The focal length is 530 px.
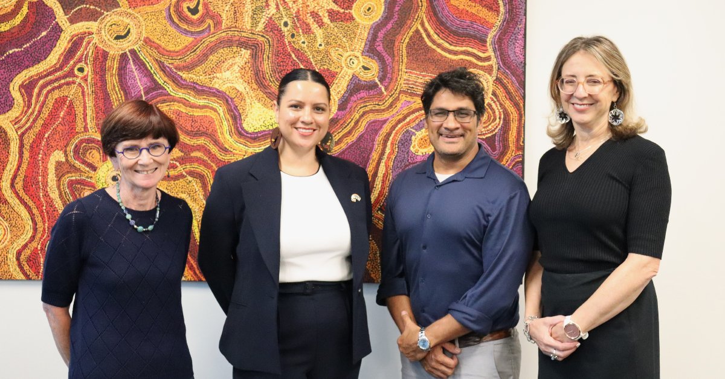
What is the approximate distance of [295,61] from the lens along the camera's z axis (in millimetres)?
2332

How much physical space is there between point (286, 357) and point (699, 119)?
76.4 inches

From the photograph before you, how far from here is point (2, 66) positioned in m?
2.45

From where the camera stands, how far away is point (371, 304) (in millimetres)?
2373

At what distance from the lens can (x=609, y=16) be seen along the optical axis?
2246mm

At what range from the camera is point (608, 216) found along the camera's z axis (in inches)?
59.2

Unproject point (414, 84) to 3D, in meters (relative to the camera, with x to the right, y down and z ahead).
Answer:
(0.23, -0.45, 2.28)

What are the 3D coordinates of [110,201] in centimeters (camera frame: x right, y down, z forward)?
(-78, 4, 163)

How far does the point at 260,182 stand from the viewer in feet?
6.11

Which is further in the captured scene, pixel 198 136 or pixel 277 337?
pixel 198 136

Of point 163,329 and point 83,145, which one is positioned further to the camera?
point 83,145

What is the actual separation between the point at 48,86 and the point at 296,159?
134 cm

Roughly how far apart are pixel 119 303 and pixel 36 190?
1235 millimetres

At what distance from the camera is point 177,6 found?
7.74 feet

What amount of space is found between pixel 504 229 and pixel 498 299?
0.77 feet

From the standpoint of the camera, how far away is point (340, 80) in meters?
2.31

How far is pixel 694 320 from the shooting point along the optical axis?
2.26 meters

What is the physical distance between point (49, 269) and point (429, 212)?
121 centimetres

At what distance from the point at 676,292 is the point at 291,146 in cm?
175

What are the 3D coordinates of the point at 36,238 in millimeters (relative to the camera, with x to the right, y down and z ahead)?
(-1523, 229, 2463)

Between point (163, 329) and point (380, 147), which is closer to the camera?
point (163, 329)
